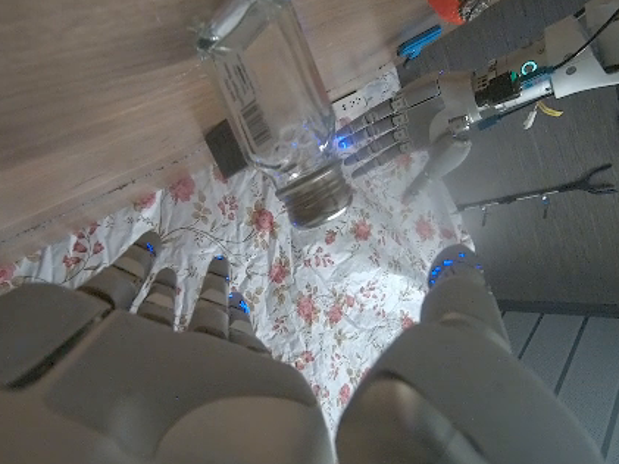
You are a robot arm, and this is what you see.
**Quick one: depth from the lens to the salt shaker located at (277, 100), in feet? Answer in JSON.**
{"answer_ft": 0.5}

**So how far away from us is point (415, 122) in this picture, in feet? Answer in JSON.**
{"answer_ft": 1.7}

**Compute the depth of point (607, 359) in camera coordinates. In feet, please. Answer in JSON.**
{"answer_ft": 6.0}

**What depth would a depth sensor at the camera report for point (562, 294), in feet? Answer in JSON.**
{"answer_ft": 7.1}

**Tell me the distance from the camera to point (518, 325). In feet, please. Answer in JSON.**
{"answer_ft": 7.3}

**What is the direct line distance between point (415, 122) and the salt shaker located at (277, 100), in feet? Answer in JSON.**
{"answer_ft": 1.4}

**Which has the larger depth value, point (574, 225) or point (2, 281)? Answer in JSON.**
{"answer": "point (574, 225)"}

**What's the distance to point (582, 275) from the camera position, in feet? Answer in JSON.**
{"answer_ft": 6.7}

